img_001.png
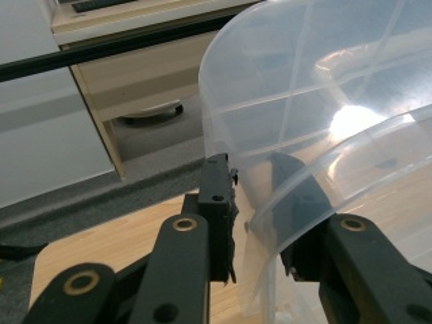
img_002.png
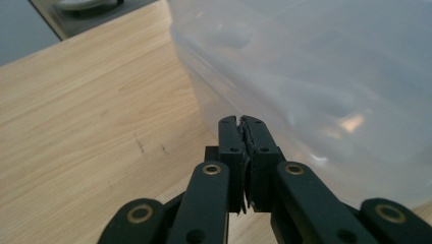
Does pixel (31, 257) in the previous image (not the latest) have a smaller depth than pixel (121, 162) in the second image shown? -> No
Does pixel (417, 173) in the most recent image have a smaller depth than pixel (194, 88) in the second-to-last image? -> Yes
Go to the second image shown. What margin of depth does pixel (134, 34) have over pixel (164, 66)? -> 5 cm
